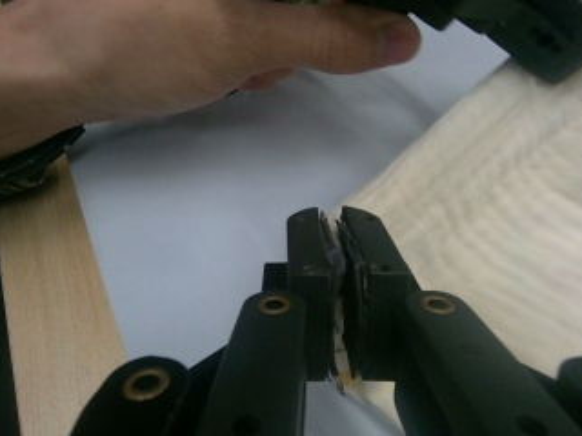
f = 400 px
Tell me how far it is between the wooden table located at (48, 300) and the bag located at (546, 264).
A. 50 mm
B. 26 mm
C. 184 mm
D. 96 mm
C. 184 mm

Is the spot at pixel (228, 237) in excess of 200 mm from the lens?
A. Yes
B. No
B. No

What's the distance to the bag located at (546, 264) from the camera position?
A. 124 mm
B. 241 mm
A. 124 mm

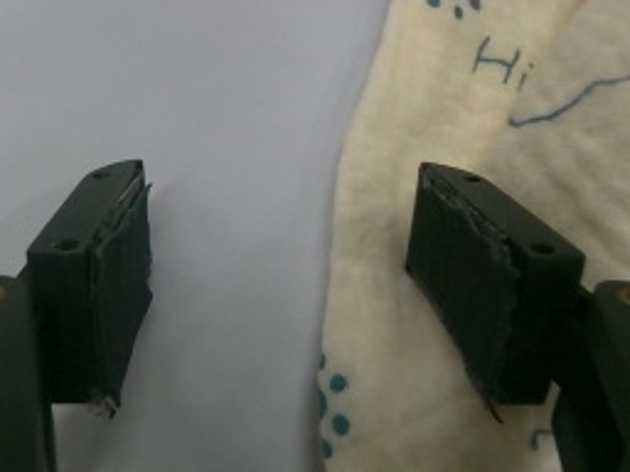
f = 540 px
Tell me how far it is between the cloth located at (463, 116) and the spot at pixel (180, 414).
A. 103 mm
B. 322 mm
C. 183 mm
A. 103 mm

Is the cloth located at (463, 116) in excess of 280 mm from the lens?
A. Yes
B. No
B. No

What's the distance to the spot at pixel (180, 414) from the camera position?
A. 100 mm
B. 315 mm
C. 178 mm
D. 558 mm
A. 100 mm

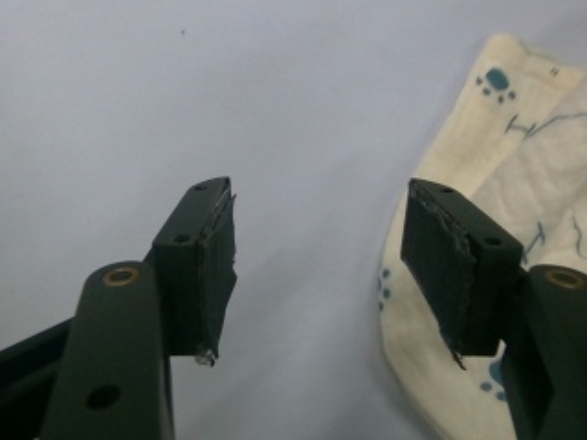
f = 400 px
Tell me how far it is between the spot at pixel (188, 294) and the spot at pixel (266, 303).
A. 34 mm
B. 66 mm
B. 66 mm

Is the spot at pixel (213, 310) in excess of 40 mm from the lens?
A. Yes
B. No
A. Yes

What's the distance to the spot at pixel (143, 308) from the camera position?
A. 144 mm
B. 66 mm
B. 66 mm

